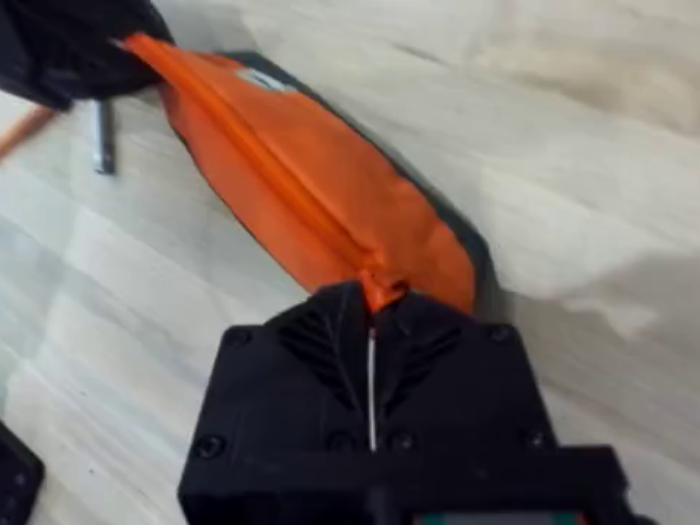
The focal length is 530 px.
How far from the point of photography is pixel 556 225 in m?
0.266

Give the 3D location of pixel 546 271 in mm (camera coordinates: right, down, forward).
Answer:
(100, 5, 268)

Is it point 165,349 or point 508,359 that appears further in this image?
point 165,349

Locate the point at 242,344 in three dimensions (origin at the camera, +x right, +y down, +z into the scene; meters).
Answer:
(-0.029, 0.022, 0.145)

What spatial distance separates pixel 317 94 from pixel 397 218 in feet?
0.446

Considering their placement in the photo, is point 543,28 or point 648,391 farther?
point 543,28

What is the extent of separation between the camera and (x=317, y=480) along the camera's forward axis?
0.100m

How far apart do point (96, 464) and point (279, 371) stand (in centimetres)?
33.8

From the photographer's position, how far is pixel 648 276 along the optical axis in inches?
9.77

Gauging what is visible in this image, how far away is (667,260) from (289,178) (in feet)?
0.585

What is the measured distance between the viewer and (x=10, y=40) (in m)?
0.258

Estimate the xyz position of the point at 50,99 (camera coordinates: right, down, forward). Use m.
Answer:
(-0.152, -0.083, 0.274)

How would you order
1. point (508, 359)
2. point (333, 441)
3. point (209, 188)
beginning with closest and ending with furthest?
point (333, 441) < point (508, 359) < point (209, 188)

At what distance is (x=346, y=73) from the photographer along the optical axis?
320 millimetres

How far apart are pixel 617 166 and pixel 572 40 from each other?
0.069 metres

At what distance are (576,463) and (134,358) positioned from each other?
1.152 ft

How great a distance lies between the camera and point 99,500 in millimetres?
399

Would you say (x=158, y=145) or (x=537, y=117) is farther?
(x=158, y=145)

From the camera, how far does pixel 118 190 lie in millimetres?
400

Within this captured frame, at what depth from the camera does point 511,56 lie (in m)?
0.278

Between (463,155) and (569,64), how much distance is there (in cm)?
6.9

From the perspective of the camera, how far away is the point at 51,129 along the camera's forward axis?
434 millimetres

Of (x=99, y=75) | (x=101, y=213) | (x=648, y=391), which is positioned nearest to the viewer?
(x=648, y=391)
